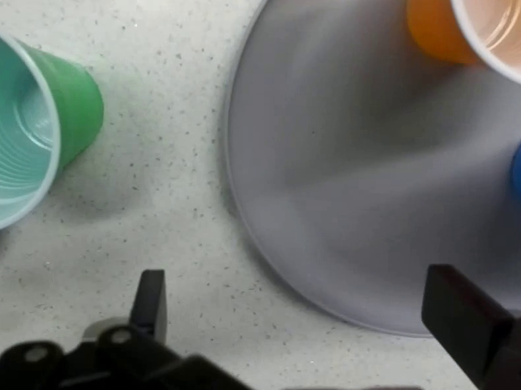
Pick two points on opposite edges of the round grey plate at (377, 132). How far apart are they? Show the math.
True span ≈ 17.5 cm
Opposite edges: (406, 334), (429, 59)
Apparent span = √((429 - 406)² + (334 - 59)²) = 276 px
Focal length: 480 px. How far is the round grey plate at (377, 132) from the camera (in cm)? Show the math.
Distance from the camera = focal length × true span / apparent span = 480 × 17.5 / 276 = 30.4 cm
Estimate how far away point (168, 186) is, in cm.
32.0
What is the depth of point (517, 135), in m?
0.284
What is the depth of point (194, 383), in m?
0.090
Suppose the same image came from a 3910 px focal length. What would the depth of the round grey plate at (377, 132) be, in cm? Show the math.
Distance from the camera = focal length × true span / apparent span = 3910 × 17.5 / 276 = 247.9 cm
